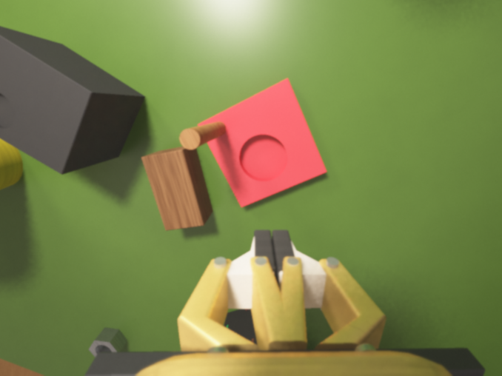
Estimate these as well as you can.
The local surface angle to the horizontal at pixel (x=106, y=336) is 90 degrees.
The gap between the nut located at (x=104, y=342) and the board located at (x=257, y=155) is 23 centimetres.
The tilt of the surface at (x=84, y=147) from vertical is 0 degrees.
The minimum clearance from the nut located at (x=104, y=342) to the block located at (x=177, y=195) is 18 centimetres.
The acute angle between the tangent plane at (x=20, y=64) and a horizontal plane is 0 degrees.
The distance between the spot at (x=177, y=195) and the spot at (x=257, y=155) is 8 centimetres.
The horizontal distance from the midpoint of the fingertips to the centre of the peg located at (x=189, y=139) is 7 centimetres.
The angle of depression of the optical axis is 70 degrees.
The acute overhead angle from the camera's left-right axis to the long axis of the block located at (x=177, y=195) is 78 degrees.
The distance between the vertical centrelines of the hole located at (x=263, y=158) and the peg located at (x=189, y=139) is 4 centimetres.
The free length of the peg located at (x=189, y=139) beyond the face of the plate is 7 centimetres.
